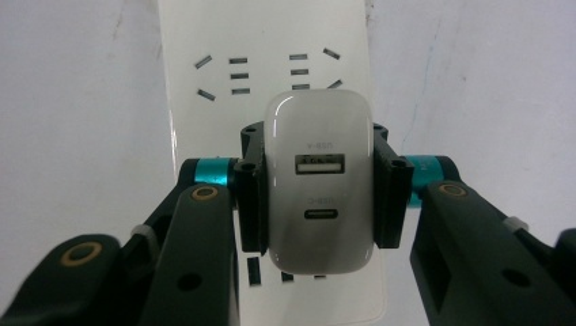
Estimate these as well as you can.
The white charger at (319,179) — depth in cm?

around 8.9 centimetres

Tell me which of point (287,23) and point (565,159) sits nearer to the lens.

point (287,23)

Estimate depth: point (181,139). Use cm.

around 12.2 centimetres

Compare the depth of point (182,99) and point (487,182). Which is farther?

point (487,182)

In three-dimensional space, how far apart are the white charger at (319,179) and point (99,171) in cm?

around 12.0 centimetres

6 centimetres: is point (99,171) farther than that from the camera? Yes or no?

yes

